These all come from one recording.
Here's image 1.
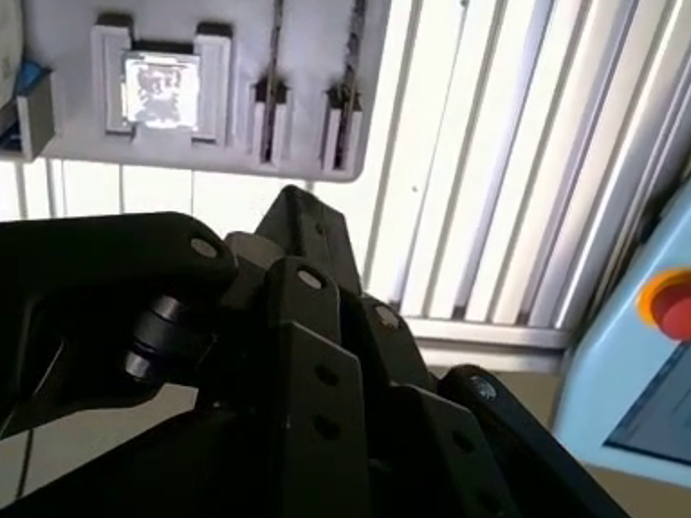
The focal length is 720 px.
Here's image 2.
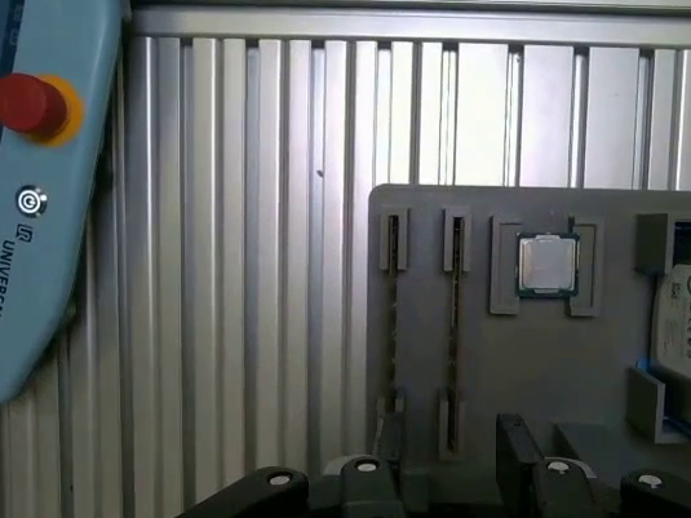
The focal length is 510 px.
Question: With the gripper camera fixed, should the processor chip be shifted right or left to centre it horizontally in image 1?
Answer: Right

